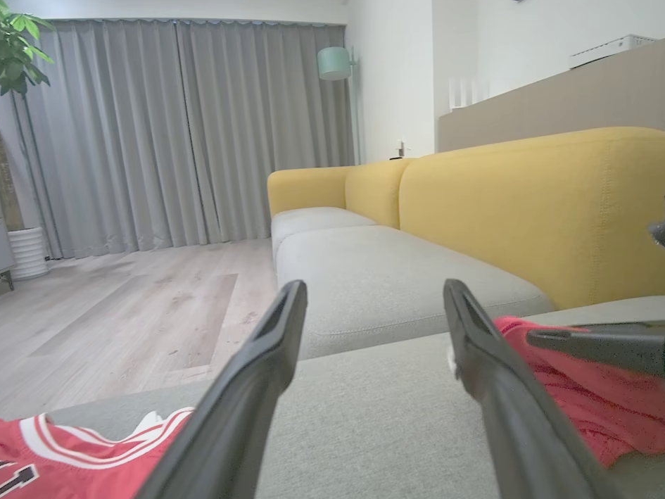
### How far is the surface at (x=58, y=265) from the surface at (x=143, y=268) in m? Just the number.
0.98

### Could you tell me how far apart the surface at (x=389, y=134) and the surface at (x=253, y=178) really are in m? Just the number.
1.64

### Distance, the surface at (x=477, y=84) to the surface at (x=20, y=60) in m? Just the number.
3.02

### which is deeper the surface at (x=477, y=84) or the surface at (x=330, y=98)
surface at (x=330, y=98)

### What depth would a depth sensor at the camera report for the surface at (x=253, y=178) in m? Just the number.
3.68

